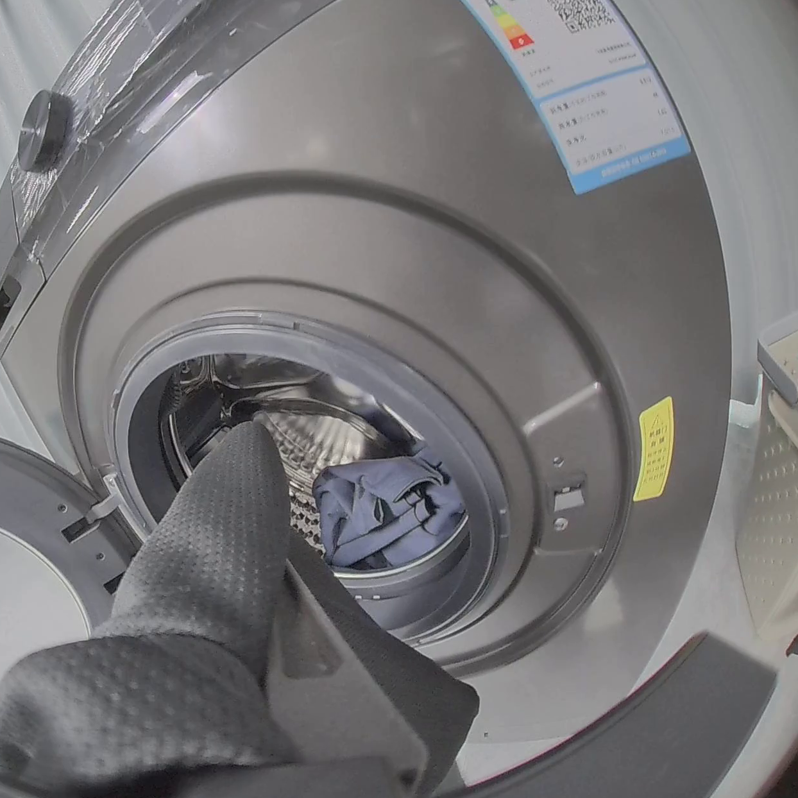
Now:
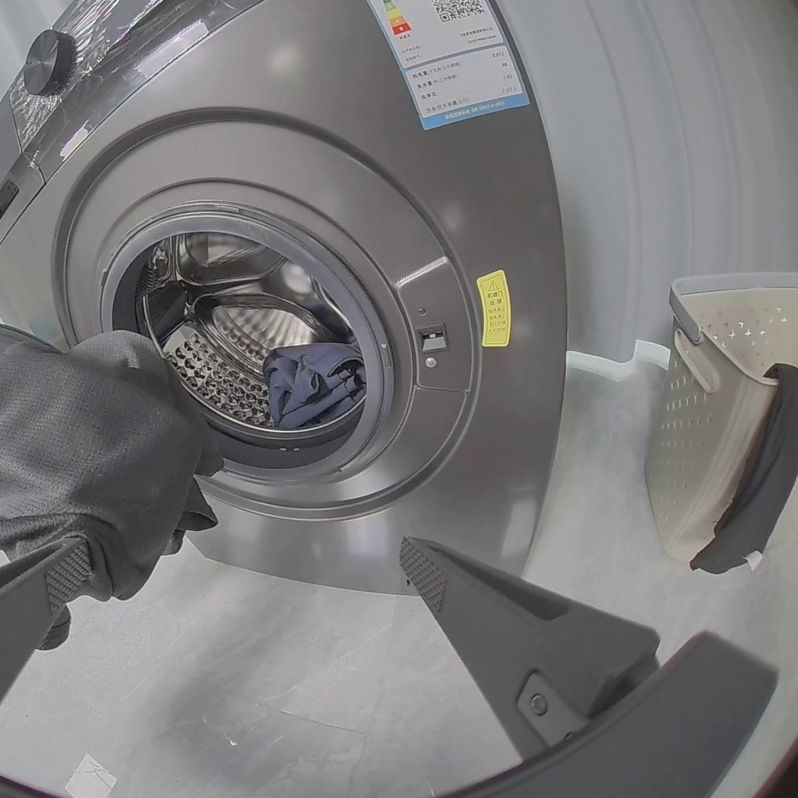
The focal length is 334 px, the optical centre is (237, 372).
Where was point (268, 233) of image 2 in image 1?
[337, 357]
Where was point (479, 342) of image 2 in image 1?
[629, 495]
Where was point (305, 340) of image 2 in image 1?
[358, 446]
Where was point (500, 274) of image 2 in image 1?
[666, 404]
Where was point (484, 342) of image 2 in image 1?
[636, 495]
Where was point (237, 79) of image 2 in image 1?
[283, 130]
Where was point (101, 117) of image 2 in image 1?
[105, 196]
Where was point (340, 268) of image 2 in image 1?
[446, 407]
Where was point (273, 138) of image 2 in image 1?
[343, 216]
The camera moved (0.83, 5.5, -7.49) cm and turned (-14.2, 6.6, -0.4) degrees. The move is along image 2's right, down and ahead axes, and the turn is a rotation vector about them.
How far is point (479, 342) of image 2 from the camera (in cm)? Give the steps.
Same point in image 1: (629, 495)
Lens distortion: too large to triangulate
Depth ≈ 20.5 cm
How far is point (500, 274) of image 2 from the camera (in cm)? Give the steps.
Same point in image 1: (666, 404)
Lens distortion: too large to triangulate
Depth ≈ 17.5 cm
